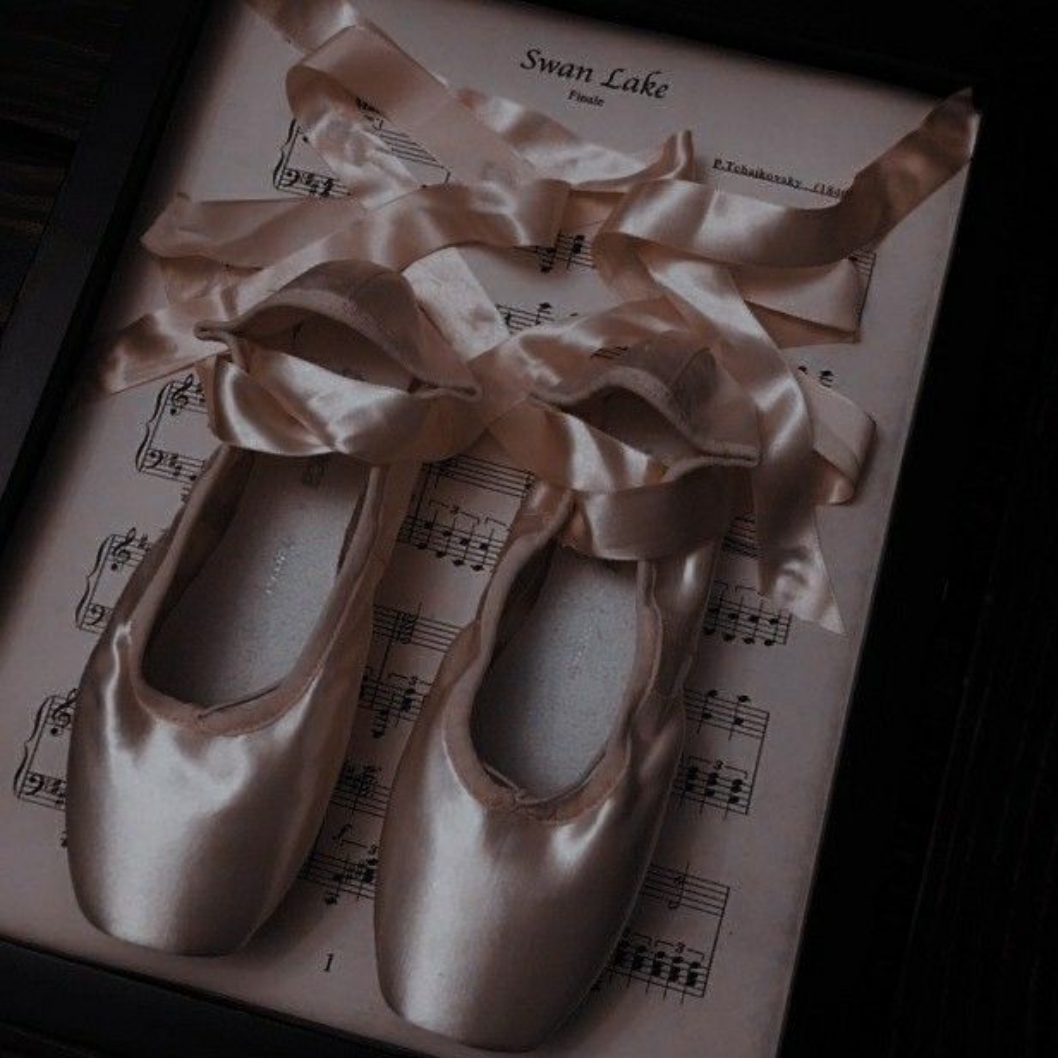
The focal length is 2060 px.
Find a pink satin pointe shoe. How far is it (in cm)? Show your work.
Pixel: (555, 741)
Opposite edges: (442, 1034), (699, 354)
Size in pixels = √((699 - 442)² + (1034 - 354)²) = 727 px
Actual size ≈ 22.5 cm
Distance = focal length × actual size / size in pixels = 2060 × 22.5 / 727 = 63.8 cm
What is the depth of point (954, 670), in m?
0.677
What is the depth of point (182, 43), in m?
0.751
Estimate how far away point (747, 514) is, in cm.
70.3
